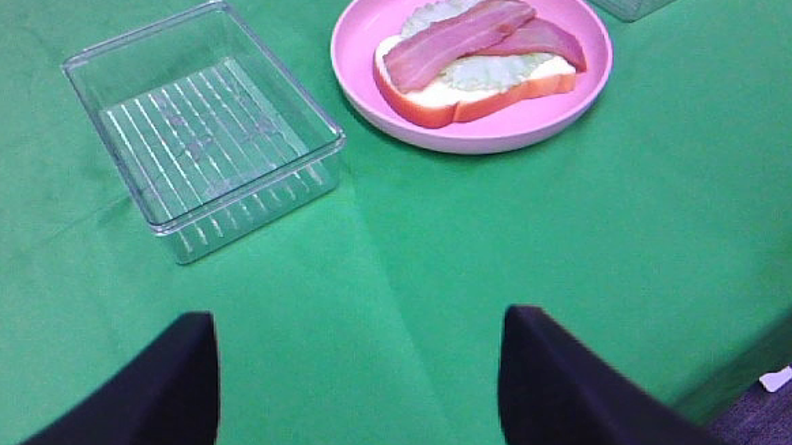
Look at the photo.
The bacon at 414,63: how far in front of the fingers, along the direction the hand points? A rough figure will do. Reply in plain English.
The bacon at 414,63 lies ahead of the gripper tips, along the gripper axis, by 40cm.

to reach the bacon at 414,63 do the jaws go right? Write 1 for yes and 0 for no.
1

